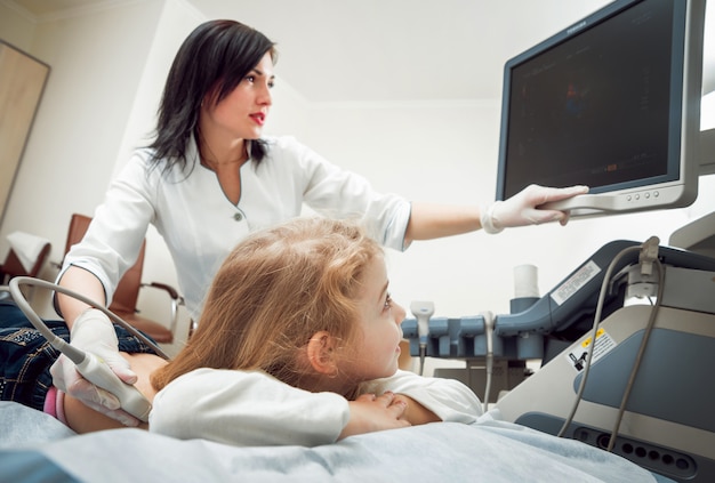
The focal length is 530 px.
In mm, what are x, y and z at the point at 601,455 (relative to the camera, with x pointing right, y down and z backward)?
(292, 255, -630)

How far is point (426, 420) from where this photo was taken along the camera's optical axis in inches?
29.6

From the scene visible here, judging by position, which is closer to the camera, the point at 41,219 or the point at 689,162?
the point at 689,162

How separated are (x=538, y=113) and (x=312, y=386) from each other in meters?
0.81

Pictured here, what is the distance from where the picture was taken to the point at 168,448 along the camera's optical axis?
369 mm

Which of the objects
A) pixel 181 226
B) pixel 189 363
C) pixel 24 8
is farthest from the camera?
pixel 24 8

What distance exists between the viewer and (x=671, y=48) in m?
0.87

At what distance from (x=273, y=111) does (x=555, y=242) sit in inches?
94.9

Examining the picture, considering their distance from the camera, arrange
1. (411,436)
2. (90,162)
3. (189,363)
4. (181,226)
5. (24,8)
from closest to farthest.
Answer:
(411,436), (189,363), (181,226), (90,162), (24,8)

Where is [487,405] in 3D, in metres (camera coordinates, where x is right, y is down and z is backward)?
(0.31, 0.39, -1.26)

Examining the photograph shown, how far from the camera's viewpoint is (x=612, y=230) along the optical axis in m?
2.91

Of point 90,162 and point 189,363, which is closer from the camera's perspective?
point 189,363

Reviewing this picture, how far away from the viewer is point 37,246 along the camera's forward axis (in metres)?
3.36

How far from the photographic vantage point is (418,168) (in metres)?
4.11

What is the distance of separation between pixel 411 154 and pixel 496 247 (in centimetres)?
102

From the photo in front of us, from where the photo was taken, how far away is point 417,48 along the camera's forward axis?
3.71 m

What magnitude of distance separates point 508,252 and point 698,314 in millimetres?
2888

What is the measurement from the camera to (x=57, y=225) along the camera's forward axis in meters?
3.65

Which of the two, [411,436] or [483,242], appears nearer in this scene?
[411,436]

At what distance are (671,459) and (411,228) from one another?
2.64ft

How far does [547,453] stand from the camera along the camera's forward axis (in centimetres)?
59

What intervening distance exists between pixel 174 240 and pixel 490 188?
2920 mm

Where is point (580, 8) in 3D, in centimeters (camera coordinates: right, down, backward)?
(134, -140, -317)
